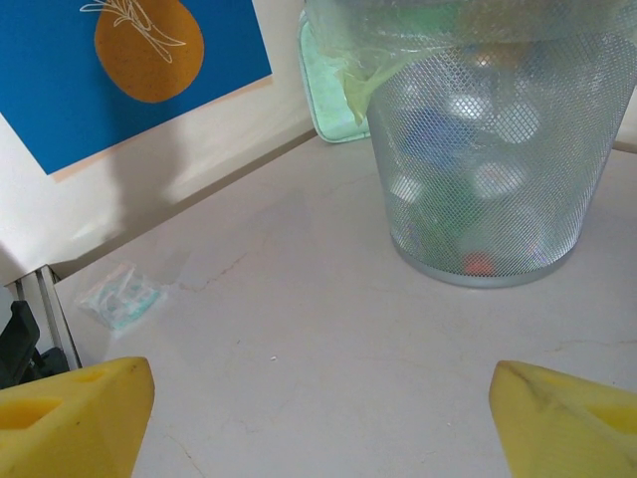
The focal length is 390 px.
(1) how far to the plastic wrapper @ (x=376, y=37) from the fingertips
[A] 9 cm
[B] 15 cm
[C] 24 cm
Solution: [C]
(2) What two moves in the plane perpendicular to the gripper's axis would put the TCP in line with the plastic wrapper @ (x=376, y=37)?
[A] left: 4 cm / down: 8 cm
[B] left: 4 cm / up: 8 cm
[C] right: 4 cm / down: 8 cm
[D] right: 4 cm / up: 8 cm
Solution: [D]
